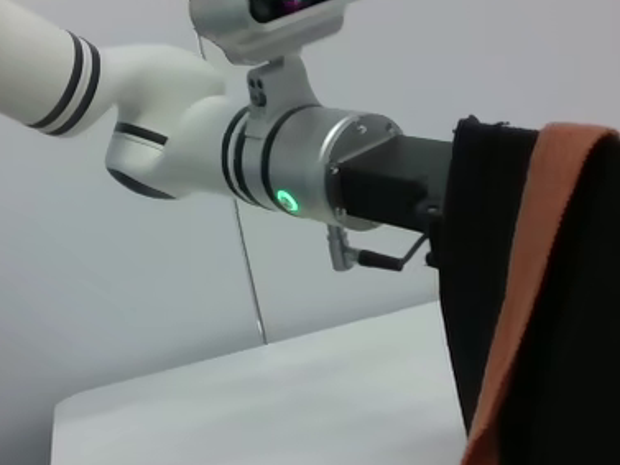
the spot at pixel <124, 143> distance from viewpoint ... 62.5 centimetres
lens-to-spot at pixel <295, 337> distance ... 89.6 centimetres
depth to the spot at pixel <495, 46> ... 92.6 centimetres
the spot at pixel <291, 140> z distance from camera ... 54.5 centimetres
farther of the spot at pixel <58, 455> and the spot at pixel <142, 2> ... the spot at pixel <142, 2>
